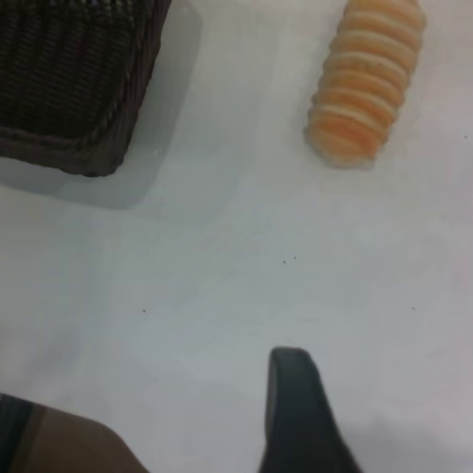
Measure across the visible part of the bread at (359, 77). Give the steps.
True size: about 6.4 cm
Opposite edges: (324, 65), (406, 93)
Apparent size = sqrt((406 - 324)^2 + (93 - 65)^2) = 87 px
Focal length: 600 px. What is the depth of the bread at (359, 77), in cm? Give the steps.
Depth = focal length * true size / apparent size = 600 * 6.4 / 87 = 44.1 cm
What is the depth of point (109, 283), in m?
0.473
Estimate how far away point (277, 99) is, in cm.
49.2
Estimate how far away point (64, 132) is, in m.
0.505
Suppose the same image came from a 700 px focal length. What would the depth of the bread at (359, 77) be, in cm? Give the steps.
Depth = focal length * true size / apparent size = 700 * 6.4 / 87 = 51.5 cm
